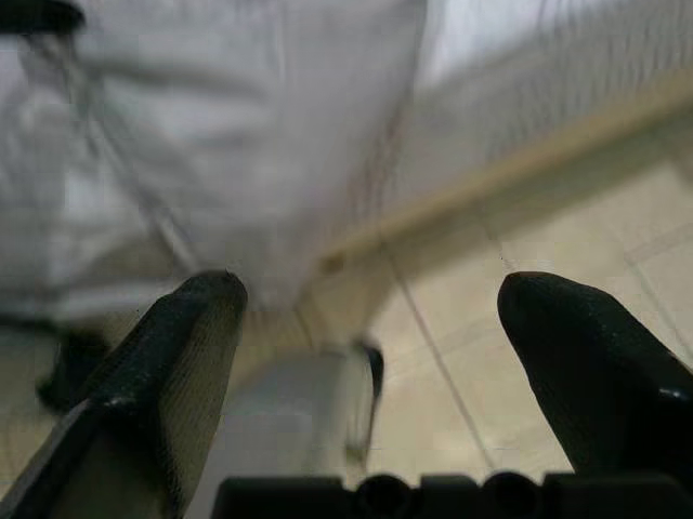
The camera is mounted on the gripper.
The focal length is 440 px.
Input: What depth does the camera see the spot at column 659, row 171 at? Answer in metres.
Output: 0.817 m.
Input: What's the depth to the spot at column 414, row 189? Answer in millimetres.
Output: 476 mm.
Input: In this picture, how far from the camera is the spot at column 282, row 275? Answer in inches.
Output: 14.1 in.
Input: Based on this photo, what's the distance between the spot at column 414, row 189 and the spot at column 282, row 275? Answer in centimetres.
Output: 19.4 cm.
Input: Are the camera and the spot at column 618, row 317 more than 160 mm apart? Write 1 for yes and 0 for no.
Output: 0
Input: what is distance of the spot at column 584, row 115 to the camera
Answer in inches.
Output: 19.8 in.
